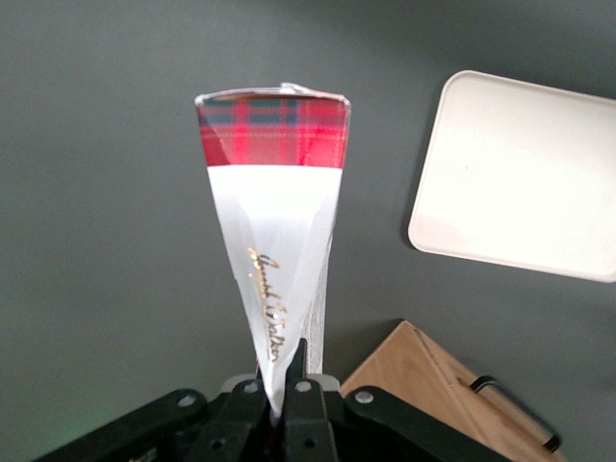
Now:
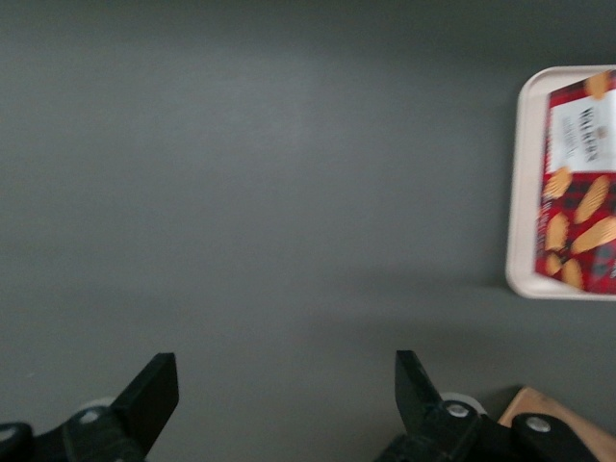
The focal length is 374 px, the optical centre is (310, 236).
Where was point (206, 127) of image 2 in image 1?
[170, 56]
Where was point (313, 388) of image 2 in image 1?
[237, 303]
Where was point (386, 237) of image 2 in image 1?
hidden
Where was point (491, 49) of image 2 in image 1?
[428, 42]
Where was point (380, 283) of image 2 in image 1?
hidden
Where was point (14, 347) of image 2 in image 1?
out of view
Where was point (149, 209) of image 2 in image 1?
[105, 123]
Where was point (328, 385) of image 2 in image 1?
hidden
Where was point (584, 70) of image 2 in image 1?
[493, 78]
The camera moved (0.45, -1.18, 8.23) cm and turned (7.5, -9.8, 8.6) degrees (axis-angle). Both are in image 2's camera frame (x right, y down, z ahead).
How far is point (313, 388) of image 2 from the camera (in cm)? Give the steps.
Same point in image 1: (237, 303)
Lens distortion: small
Without the rotation = (237, 303) rotated by (-7.5, 9.8, -8.6) degrees = (315, 359)
Disparity in y = 359 − 388 = -29 px
Pixels from centre = 359 − 236 = 123 px
Depth = (focal length × move down − pixels from centre × move ahead) ÷ disparity = (374 × (-1.18) − 123 × 8.23) ÷ (-29) = (-441.32 − 1012.29) ÷ (-29) = -1453.61 ÷ (-29) = 50.1 cm
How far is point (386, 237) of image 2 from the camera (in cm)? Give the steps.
Same point in image 1: hidden, so can't triangulate
Estimated depth ≈ 46.7 cm
